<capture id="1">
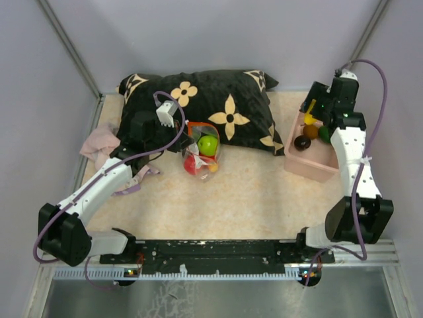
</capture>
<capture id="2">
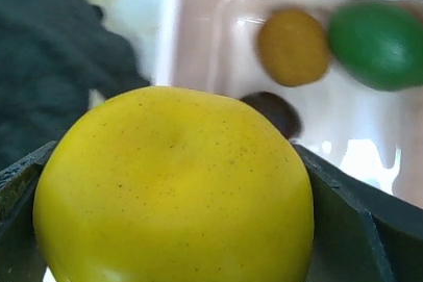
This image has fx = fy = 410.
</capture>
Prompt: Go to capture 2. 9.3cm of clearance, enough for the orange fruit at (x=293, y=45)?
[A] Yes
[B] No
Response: [A] Yes

